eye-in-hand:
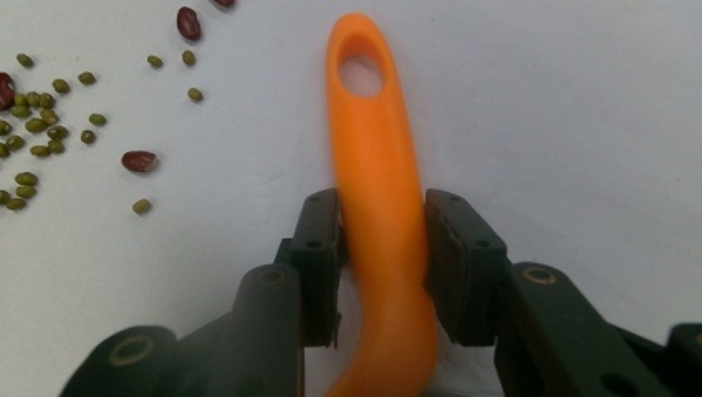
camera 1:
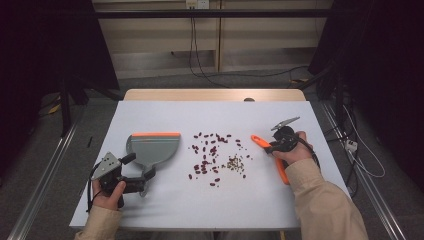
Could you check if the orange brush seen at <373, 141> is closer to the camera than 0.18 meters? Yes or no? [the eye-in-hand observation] Yes
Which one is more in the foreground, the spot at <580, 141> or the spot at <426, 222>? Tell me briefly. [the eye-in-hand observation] That's the spot at <426, 222>.
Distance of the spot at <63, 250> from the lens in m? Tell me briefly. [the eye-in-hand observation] Looks like 0.110 meters.
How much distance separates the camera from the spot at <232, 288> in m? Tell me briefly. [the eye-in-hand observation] Its depth is about 0.106 meters.
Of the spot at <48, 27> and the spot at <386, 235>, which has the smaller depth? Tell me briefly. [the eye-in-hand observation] The spot at <386, 235> sits closer.
